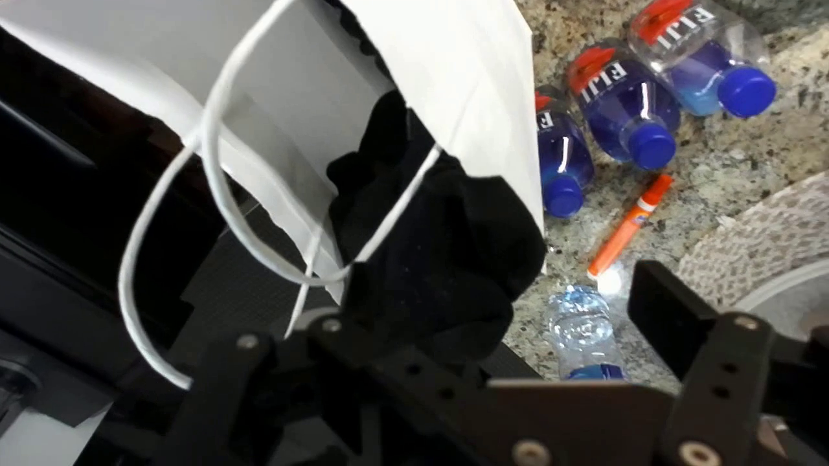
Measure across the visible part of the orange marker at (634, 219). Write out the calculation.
Real size ≈ 12.8 cm
Edge pixels: (590, 277), (668, 175)
Apparent size = sqrt((668 - 590)^2 + (277 - 175)^2) = 128 px
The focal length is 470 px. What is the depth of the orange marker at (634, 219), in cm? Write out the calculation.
Depth = focal length * real size / apparent size = 470 * 12.8 / 128 = 47.0 cm
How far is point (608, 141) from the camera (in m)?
0.39
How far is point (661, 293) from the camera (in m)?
0.14
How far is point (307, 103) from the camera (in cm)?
31.7
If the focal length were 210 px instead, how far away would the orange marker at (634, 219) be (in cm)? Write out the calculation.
Depth = focal length * real size / apparent size = 210 * 12.8 / 128 = 21.0 cm
